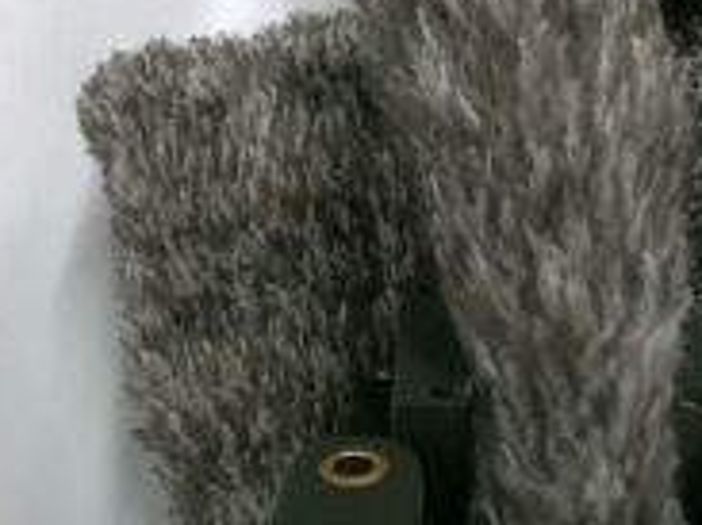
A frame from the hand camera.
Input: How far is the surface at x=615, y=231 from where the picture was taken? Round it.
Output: The distance between the lens and the surface at x=615, y=231 is 7 centimeters.
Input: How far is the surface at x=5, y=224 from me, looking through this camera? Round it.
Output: Looking through the camera, the surface at x=5, y=224 is about 16 centimeters away.
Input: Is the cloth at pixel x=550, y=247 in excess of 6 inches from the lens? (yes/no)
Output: No.
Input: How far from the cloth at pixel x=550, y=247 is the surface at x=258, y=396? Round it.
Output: The Euclidean distance from the surface at x=258, y=396 to the cloth at pixel x=550, y=247 measures 5 centimeters.
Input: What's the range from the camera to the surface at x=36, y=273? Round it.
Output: In camera coordinates, the surface at x=36, y=273 has a depth of 16 centimeters.
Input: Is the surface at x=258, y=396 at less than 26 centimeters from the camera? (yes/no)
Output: Yes.
